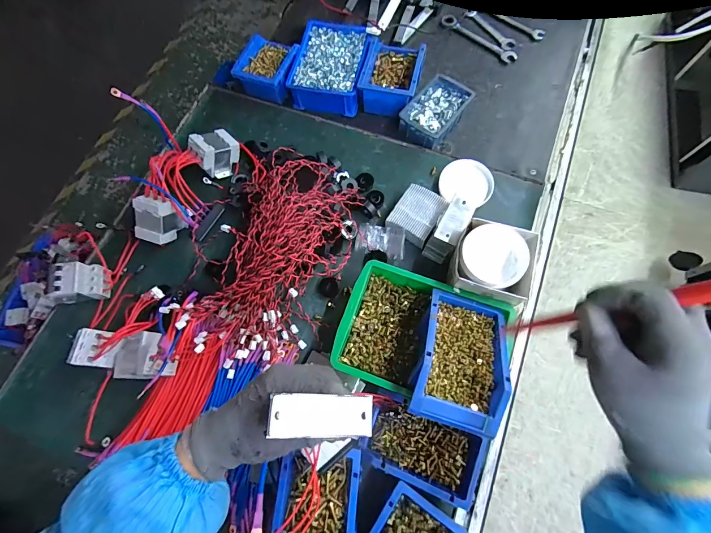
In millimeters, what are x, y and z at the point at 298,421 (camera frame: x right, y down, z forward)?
(-43, 116, 256)

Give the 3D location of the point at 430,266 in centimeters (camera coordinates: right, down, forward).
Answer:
(13.5, 0.0, 61.5)

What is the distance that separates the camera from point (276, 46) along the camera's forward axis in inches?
29.80

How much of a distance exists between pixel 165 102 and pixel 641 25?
1838 millimetres

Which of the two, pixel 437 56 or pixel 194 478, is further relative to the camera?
pixel 437 56

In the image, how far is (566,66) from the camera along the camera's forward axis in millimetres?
756

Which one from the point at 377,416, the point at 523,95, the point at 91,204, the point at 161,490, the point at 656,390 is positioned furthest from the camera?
the point at 91,204

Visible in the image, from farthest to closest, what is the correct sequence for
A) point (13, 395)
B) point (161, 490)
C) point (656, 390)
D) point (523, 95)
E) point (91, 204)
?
point (91, 204)
point (523, 95)
point (13, 395)
point (161, 490)
point (656, 390)

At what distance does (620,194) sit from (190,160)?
81.8cm

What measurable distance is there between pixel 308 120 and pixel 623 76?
688 millimetres

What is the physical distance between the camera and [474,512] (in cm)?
51.1

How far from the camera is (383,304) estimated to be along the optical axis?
1.904ft

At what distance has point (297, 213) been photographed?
0.549m

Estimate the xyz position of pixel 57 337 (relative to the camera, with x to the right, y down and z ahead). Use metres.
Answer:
(-0.517, 0.123, 0.593)

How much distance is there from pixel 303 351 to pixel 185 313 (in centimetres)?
19.8

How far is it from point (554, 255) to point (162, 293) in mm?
704

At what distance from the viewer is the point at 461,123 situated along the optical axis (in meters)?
0.722

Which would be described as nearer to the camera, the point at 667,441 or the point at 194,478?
the point at 667,441

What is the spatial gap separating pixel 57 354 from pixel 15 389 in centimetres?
7.6

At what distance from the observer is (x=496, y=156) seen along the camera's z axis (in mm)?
696

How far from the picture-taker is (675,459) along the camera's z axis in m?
0.228

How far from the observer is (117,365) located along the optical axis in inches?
21.27

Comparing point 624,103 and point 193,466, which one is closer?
point 193,466
